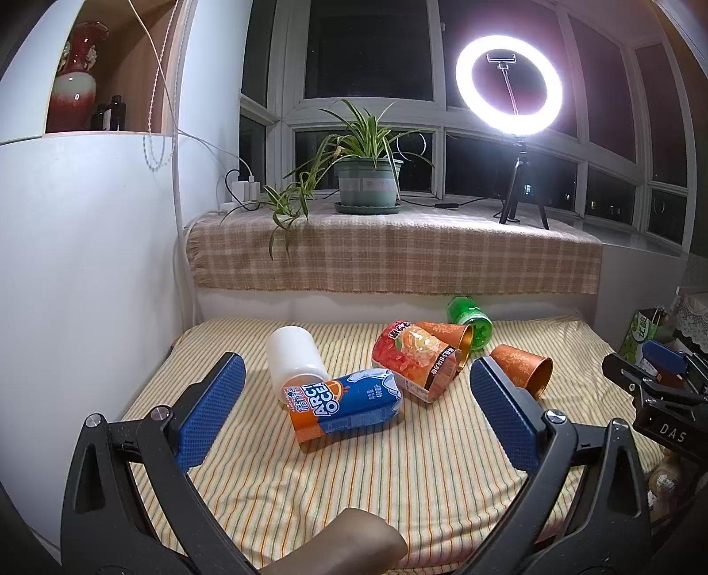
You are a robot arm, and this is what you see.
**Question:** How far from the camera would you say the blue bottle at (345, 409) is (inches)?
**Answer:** 10.1 in

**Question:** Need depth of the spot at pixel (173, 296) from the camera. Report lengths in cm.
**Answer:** 46.7 cm

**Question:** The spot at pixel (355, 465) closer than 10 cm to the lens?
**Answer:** no

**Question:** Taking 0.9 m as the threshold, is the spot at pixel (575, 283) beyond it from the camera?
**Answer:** no

